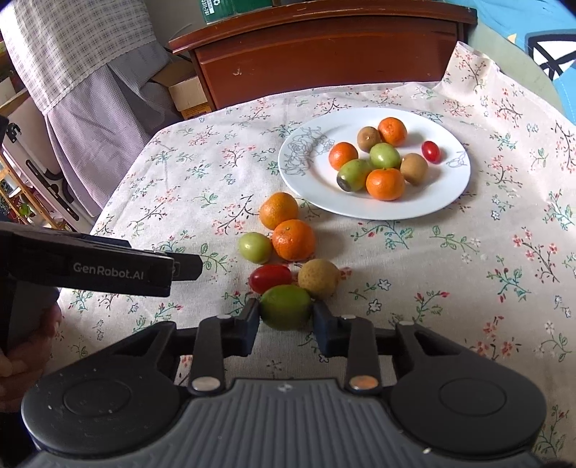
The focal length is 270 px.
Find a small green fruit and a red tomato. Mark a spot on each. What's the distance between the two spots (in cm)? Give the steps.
Small green fruit: at (255, 247), depth ≈ 20.5 cm
Red tomato: at (270, 278), depth ≈ 18.7 cm
Difference across the image ≈ 2.4 cm
Depth difference = 20.5 - 18.7 = 1.8 cm
Straight-line distance = √(difference across the image² + depth difference²) = √(2.4² + 1.8²) = 3.0 cm
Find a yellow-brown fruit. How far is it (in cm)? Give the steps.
Position in the image: (319, 278)
Edge pixels: (303, 265), (336, 289)
Apparent size = √((336 - 303)² + (289 - 265)²) = 41 px
Actual size ≈ 2.7 cm
Distance = focal length × actual size / apparent size = 270 × 2.7 / 41 = 17.8 cm
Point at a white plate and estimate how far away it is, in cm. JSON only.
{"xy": [425, 205], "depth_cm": 19.9}
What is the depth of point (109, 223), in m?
0.30
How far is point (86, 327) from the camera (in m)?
0.21
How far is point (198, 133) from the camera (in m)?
0.41
